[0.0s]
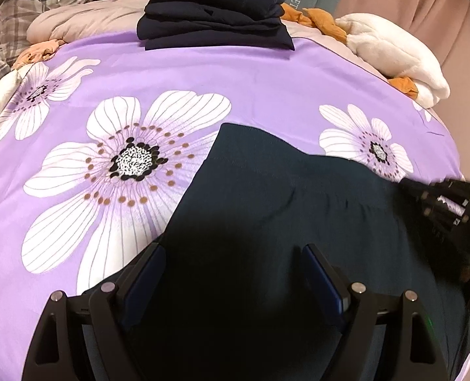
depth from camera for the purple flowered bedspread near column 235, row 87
About 25.6cm.
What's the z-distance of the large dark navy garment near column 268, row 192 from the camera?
About 14.1cm.
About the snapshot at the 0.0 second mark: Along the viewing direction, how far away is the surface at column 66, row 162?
About 14.7cm.
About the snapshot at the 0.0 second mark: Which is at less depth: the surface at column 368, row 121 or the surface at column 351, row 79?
The surface at column 368, row 121.
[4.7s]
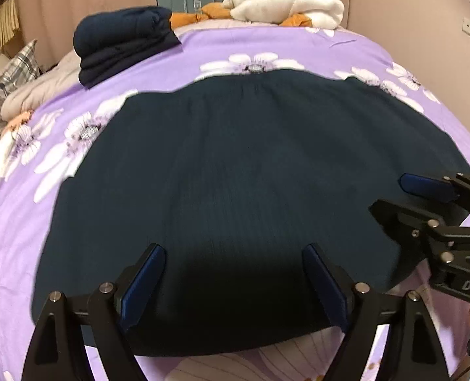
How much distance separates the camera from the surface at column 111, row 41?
About 37.3cm.
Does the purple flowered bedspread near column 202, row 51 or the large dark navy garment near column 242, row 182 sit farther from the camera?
The purple flowered bedspread.
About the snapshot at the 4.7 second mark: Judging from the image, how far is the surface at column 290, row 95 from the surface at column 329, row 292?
About 22.8cm.
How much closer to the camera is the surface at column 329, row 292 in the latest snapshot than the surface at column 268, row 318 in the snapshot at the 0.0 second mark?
2.5cm.
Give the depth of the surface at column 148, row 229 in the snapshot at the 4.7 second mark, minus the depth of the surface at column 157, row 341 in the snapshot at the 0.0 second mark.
4.6cm.
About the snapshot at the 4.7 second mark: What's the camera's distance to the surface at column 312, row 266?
About 9.7cm.
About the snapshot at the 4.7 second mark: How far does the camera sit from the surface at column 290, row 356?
About 9.3cm.
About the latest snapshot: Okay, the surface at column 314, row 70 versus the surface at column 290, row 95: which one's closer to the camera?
The surface at column 290, row 95.
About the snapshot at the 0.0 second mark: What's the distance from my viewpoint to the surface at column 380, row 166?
About 24.1cm.
